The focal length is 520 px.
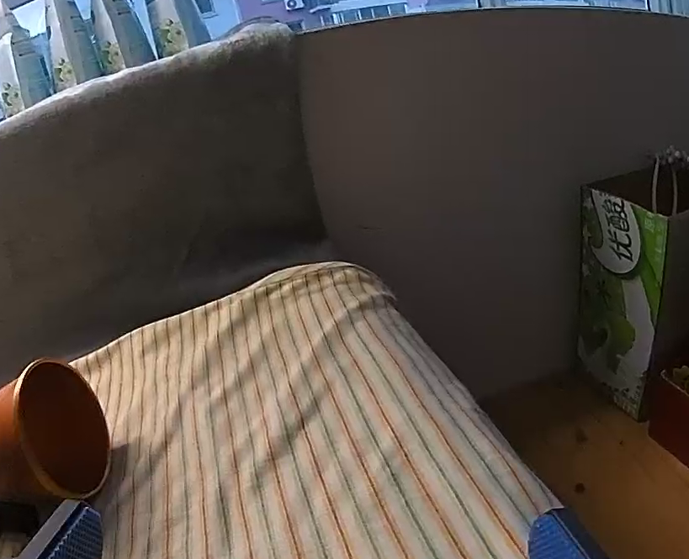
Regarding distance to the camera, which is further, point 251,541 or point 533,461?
point 533,461

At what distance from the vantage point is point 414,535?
17.0cm

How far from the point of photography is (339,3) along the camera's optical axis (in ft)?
3.700

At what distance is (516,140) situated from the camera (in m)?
0.464

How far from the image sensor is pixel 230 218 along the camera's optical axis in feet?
1.358

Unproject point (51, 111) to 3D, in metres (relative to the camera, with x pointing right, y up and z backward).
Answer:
(-0.219, 0.138, -0.339)

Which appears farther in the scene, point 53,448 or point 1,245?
point 1,245

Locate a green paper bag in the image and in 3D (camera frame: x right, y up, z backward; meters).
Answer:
(625, 303), at (0.292, -0.014, -0.484)

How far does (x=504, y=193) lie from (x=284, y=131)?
0.218 meters

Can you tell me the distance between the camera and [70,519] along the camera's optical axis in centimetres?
8.5

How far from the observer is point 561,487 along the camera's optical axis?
45.9 centimetres

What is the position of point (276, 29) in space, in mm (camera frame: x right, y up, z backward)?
(-50, 200, -377)

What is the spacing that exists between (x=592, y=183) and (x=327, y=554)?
48.0 cm

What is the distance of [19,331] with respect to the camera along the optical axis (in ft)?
1.241

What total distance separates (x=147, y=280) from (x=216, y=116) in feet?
0.473

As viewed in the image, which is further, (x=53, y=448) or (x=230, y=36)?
(x=230, y=36)

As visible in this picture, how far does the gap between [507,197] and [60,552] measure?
47.9 centimetres

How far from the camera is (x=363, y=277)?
0.365m
